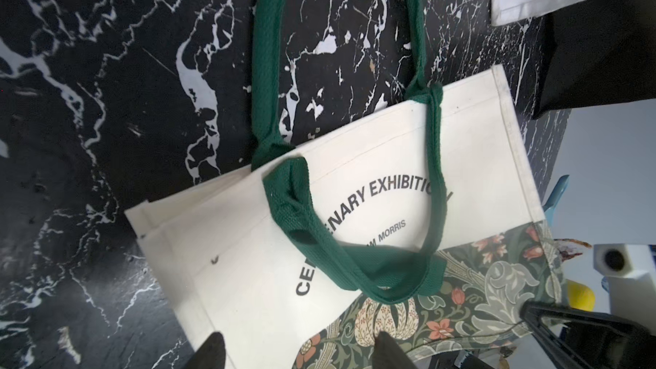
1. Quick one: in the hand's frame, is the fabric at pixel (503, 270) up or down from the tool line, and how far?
9.6 centimeters down
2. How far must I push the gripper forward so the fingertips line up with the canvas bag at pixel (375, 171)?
approximately 14.6 centimeters
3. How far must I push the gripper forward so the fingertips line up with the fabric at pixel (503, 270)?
approximately 15.2 centimeters
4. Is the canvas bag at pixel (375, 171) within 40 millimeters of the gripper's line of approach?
no
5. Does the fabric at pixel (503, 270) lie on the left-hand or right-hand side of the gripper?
right
